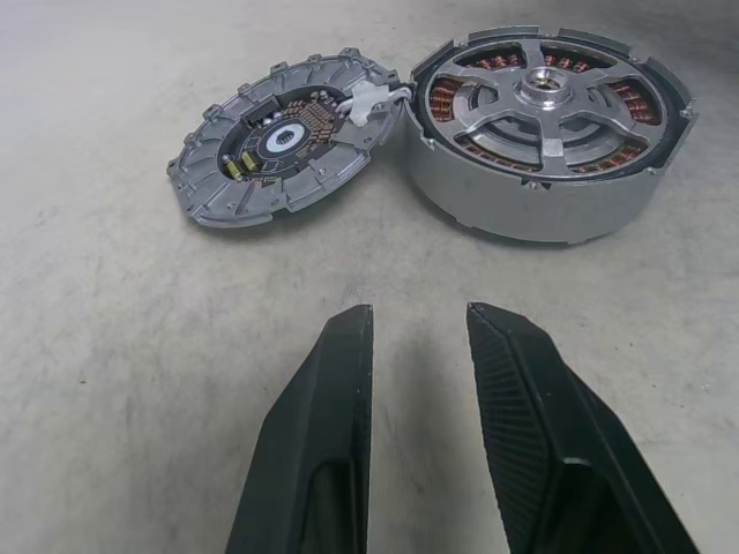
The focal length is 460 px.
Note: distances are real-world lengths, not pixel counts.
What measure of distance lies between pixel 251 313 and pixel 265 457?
0.07 metres

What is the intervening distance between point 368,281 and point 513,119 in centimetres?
6.0

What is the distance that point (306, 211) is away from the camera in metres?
0.14

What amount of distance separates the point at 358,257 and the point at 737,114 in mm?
142

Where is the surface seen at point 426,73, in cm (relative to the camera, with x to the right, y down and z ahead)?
(1.8, -6.4, 14.0)

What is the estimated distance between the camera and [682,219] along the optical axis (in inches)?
5.10

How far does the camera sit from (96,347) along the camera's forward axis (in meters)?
0.12

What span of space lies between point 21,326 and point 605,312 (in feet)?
0.52

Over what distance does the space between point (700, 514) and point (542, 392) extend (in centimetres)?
5.0

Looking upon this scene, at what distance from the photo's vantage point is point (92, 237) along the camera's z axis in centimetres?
14.6

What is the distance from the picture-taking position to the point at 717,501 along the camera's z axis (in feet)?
0.28

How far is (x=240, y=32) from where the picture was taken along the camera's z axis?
228 mm

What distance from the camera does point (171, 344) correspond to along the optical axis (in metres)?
0.12

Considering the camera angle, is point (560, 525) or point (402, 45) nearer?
point (560, 525)

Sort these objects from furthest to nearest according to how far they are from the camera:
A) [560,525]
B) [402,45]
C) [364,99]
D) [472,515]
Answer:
[402,45] > [364,99] > [472,515] > [560,525]

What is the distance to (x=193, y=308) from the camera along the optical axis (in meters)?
0.12

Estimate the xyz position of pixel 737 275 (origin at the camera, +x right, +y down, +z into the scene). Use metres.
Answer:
(0.096, -0.001, 0.117)

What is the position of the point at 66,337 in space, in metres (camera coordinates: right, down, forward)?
(-0.082, 0.016, 0.123)

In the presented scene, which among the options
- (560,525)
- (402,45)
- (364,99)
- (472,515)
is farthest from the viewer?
(402,45)

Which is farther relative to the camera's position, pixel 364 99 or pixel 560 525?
pixel 364 99

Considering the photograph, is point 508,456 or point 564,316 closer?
point 508,456

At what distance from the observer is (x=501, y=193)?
4.51 inches
